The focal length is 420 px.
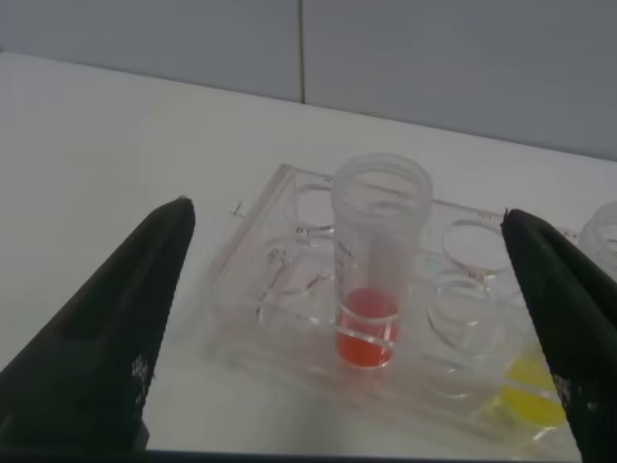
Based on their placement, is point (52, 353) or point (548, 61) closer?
point (52, 353)

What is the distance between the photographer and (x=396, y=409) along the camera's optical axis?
199 mm

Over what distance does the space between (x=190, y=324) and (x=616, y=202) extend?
11.86 inches

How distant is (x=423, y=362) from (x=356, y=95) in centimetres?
25.1

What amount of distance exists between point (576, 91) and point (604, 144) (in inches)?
2.05

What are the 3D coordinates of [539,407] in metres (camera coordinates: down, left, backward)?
(0.070, -0.092, -0.163)

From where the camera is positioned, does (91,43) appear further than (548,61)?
Yes

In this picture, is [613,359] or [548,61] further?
[548,61]

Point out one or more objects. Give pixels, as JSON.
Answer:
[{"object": "clear rack", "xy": [278, 309]}]

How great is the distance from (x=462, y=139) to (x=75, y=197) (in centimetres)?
32.0

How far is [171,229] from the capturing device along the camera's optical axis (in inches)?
4.13

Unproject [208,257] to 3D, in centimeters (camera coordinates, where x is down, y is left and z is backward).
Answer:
(1.8, 6.6, -27.7)

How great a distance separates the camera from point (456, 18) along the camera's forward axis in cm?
30.5

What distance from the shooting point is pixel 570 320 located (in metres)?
0.09

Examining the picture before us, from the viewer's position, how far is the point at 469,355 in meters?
0.21

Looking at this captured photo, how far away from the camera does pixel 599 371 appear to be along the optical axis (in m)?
0.08

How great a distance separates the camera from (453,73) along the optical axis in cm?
33.2

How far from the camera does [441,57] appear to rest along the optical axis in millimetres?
327
